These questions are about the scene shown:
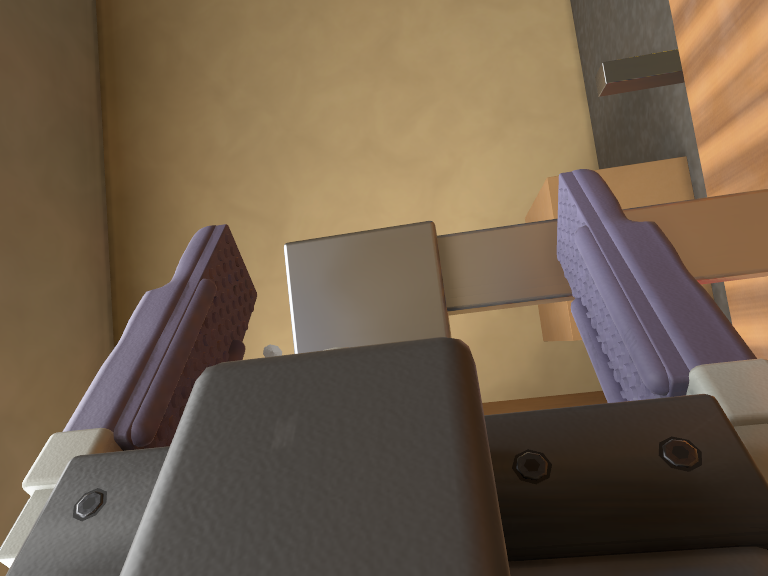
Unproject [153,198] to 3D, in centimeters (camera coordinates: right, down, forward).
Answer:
(-159.8, -62.1, 363.2)

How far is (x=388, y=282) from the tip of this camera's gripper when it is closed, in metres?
0.042

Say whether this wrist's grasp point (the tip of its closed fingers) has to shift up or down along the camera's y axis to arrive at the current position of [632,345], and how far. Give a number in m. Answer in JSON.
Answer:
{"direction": "down", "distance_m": 0.025}

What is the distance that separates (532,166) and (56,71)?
121.74 inches

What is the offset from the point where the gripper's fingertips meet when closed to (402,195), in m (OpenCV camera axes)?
(0.117, -0.584, 3.234)

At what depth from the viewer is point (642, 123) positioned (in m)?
2.497

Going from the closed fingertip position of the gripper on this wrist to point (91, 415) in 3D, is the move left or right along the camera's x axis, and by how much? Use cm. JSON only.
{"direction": "left", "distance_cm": 6.0}

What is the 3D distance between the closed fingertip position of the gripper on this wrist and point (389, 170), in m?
3.349

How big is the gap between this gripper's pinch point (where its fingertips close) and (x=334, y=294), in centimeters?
5.1

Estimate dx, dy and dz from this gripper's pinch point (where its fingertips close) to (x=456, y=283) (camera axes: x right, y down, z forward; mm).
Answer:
(24, 13, 41)

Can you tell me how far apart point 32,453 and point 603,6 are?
386.7 centimetres

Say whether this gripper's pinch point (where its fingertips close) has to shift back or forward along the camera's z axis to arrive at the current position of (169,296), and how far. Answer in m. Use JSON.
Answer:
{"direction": "back", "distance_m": 0.030}

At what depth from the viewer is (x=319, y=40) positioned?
3.585 m

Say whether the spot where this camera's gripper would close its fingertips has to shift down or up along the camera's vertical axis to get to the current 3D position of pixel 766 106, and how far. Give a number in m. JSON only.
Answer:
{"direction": "up", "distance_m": 0.114}

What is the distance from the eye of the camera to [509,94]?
132.47 inches

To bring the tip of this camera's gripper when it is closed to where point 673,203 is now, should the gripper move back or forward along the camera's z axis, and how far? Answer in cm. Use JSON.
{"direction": "forward", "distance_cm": 3.4}

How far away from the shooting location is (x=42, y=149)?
314.1cm

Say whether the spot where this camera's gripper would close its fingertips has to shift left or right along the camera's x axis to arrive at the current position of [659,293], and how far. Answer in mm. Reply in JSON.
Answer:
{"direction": "right", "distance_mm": 49}

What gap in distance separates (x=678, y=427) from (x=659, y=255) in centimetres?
5.2

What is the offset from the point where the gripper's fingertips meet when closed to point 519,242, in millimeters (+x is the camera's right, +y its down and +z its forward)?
(48, -2, 40)
